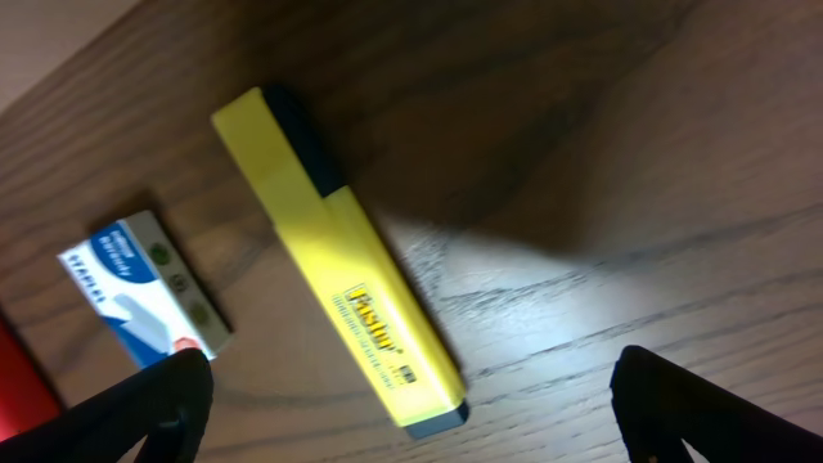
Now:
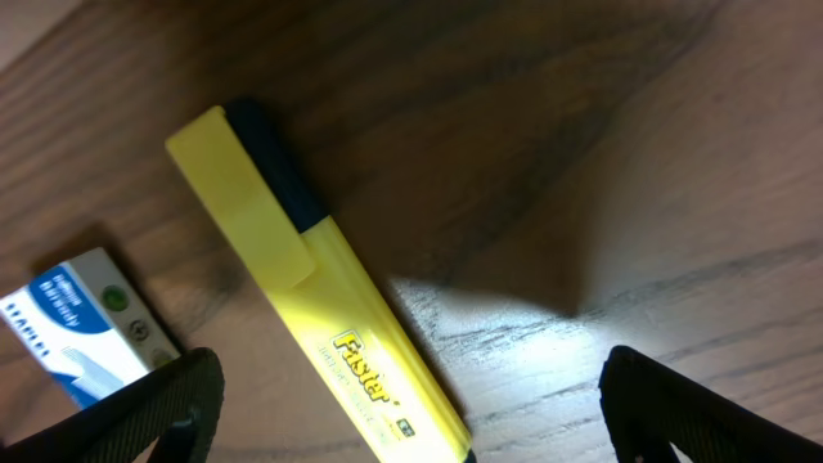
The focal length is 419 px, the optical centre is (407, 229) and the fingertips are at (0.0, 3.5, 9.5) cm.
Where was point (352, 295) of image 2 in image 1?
[366, 257]
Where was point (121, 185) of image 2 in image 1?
[170, 156]
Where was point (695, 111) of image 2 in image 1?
[666, 101]
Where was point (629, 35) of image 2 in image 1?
[611, 32]
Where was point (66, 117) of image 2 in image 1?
[126, 96]
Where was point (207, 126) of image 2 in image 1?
[247, 104]
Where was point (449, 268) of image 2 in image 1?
[450, 236]
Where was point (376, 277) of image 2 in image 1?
[387, 242]
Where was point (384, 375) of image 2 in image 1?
[391, 326]
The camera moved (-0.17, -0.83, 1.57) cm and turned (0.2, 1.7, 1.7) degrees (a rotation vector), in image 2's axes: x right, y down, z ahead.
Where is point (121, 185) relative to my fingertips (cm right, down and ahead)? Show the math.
Same point in image 1: (170, 156)
Lens distortion: small
Corrected for the turn = (170, 156) rotated by (-0.2, -1.7, -1.7) degrees = (151, 164)
Disparity in x = 151 - 121 = 30 px
Pixels from centre = 151 - 407 = -256 px
Depth = (focal length * move right - pixels from centre * move ahead) / disparity = (419 * (-0.17) - (-256) * 1.57) / 30 = (-71.23 - (-401.92)) / 30 = 330.69 / 30 = 11.0 cm
Right of the camera = (x - centre x) * depth / focal length = (121 - 407) * 11.0 / 419 = -7.5 cm
Down from the camera = (y - centre y) * depth / focal length = (185 - 229) * 11.0 / 419 = -1.2 cm
Offset = (right, down, depth) - fingertips = (-7.5, -1.2, 11.0) - (0.0, 3.5, 9.5) = (-7.5, -4.7, 1.5) cm
If I closed now, would that point be between the fingertips? no
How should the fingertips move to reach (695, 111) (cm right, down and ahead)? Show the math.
Same point in image 1: (666, 101)
Lens distortion: small
Corrected for the turn = (666, 101) rotated by (-0.2, -1.7, -1.7) degrees = (645, 98)
Disparity in x = 645 - 695 = -50 px
Pixels from centre = 645 - 407 = 238 px
Depth = (focal length * move right - pixels from centre * move ahead) / disparity = (419 * (-0.17) - 238 * 1.57) / (-50) = (-71.23 - 373.66) / (-50) = -444.89 / (-50) = 8.9 cm
Right of the camera = (x - centre x) * depth / focal length = (695 - 407) * 8.9 / 419 = 6.1 cm
Down from the camera = (y - centre y) * depth / focal length = (111 - 229) * 8.9 / 419 = -2.5 cm
Offset = (right, down, depth) - fingertips = (6.1, -2.5, 8.9) - (0.0, 3.5, 9.5) = (6.1, -6.0, -0.6) cm
If I closed now, would that point be between the fingertips? no
